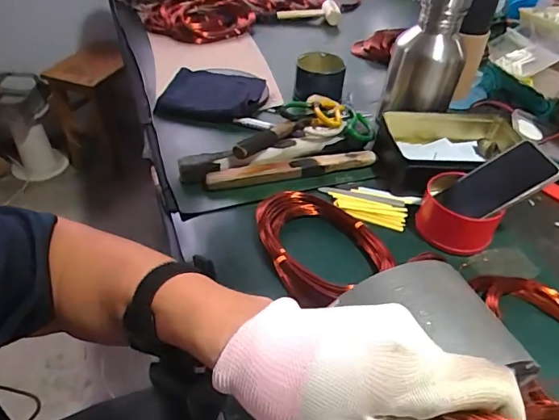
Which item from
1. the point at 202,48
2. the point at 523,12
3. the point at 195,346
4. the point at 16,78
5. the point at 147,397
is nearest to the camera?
the point at 195,346

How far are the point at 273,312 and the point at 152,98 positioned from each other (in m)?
0.817

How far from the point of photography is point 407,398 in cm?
18.2

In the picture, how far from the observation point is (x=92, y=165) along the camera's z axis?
6.376 feet

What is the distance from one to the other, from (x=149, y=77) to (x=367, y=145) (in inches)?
20.64

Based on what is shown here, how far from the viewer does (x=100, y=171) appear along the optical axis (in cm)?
194.7

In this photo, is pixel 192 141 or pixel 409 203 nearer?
pixel 409 203

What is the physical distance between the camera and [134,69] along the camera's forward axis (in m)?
1.017

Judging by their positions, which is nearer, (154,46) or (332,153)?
(332,153)

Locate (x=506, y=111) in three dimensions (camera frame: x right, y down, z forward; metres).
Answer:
(0.434, -0.188, 0.856)

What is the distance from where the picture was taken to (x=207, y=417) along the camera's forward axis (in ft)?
1.013

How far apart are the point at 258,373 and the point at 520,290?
1.533 ft

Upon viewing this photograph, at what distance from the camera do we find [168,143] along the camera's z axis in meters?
0.841

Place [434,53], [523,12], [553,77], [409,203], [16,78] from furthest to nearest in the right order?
[16,78] → [523,12] → [553,77] → [434,53] → [409,203]

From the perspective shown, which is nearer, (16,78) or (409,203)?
(409,203)

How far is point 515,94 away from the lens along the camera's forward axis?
0.887 metres

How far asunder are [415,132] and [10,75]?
1.667 m

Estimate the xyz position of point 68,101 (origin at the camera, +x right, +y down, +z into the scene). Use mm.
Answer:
(-854, -440, 1812)

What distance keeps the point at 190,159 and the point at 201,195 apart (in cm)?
5.7

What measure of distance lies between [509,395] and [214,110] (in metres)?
0.739

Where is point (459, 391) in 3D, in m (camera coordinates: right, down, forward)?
(0.073, 0.074, 0.182)

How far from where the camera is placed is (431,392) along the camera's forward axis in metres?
0.182

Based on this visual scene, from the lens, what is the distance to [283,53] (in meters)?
1.260
